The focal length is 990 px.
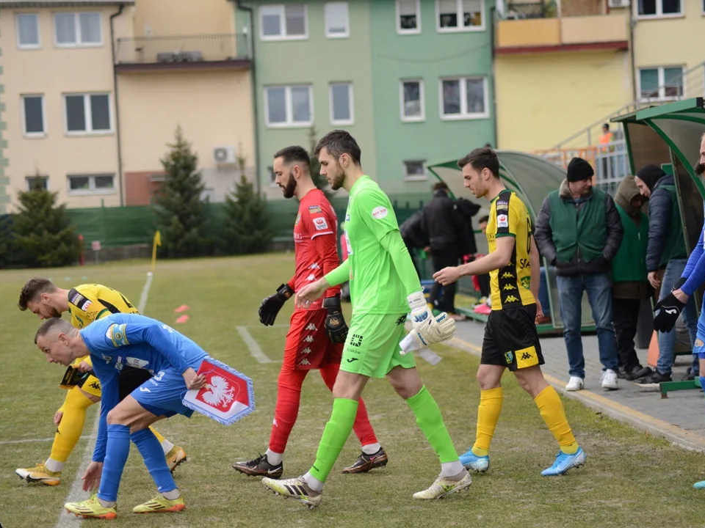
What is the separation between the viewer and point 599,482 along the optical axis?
19.9 feet

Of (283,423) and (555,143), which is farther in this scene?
(555,143)

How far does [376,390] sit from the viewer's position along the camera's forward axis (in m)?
10.1

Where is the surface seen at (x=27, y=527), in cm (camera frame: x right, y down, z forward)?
(-179, 146, 549)

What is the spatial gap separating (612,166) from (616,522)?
679 inches

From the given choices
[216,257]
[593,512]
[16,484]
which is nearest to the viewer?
[593,512]

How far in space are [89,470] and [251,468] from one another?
3.78 ft

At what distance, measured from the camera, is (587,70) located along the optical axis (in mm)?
41234

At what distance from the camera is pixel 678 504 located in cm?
546

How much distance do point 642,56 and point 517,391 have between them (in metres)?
34.8

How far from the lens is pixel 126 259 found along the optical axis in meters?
40.3

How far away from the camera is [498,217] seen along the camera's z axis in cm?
632

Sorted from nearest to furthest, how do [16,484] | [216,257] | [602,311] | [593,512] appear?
[593,512] < [16,484] < [602,311] < [216,257]

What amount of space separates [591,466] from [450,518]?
1507 mm

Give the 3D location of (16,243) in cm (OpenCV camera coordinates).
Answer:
(-1267, -79, 3754)

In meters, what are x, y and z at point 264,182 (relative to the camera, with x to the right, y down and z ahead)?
(-3.68, -3.44, 41.69)

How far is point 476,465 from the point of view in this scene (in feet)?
21.2

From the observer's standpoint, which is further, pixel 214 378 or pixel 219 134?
pixel 219 134

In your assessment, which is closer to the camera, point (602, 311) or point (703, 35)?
point (602, 311)

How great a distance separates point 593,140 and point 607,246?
30.6 m

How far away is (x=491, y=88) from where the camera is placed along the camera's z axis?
137 feet

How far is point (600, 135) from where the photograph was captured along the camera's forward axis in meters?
39.0

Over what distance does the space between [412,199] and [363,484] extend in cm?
3209
